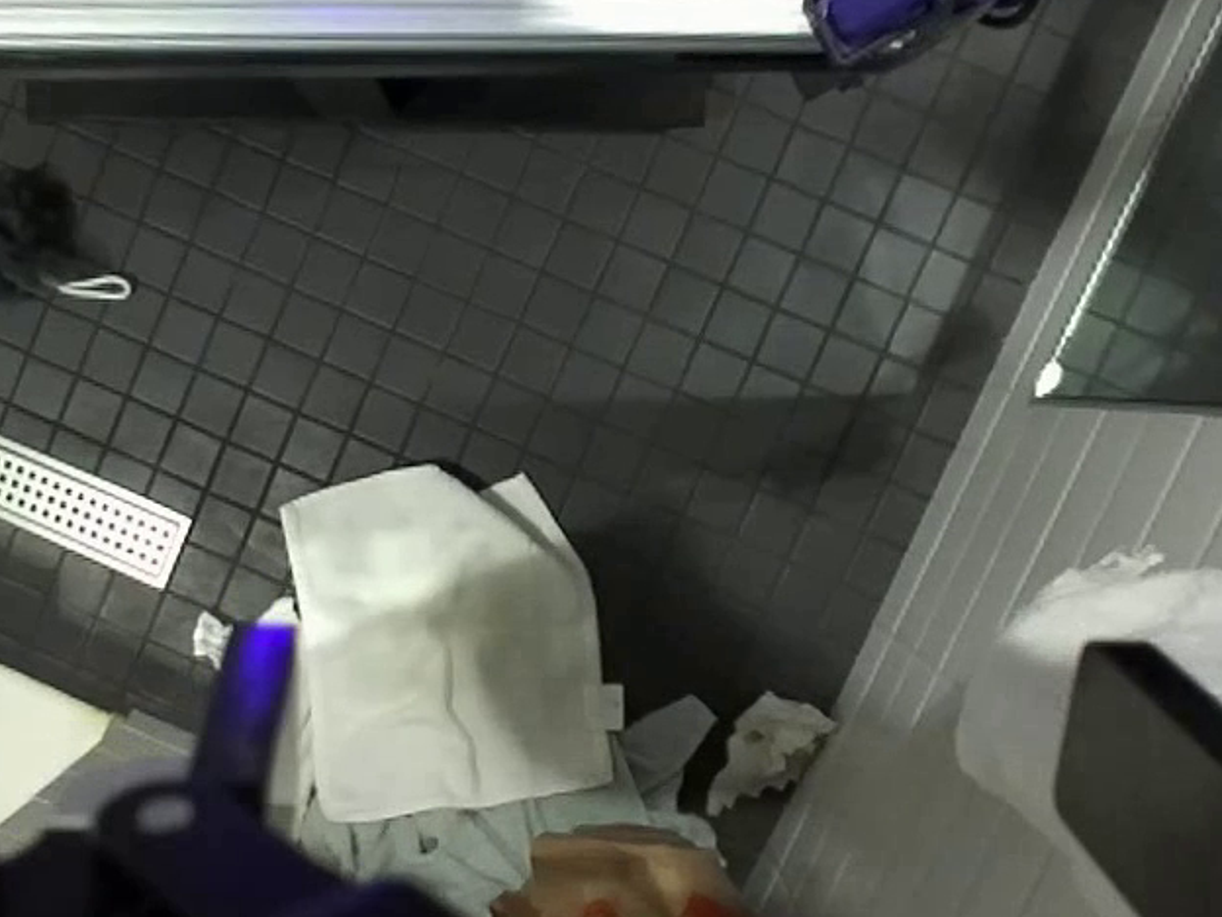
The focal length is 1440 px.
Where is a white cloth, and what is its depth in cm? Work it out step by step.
Pixel: (449, 651)
Edges: (427, 468), (464, 807)
Size in the image = sqrt((464 - 427)^2 + (807 - 468)^2) = 341 px
Physical size: about 30.5 cm
Depth = focal length * physical size / size in the image = 1440 * 30.5 / 341 = 128.8 cm
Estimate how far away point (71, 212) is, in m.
1.34
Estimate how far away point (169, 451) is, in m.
1.35
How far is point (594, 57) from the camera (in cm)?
48.7
